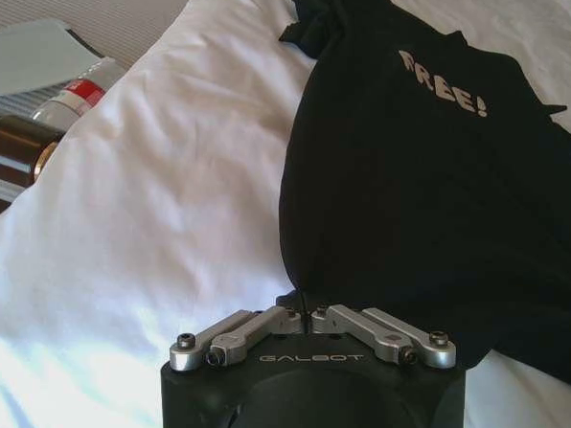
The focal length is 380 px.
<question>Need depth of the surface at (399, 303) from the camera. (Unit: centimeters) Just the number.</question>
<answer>32.6</answer>
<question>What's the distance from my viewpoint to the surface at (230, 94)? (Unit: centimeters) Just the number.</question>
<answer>39.9</answer>
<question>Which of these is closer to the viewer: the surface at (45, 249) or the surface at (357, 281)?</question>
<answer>surface at (45, 249)</answer>
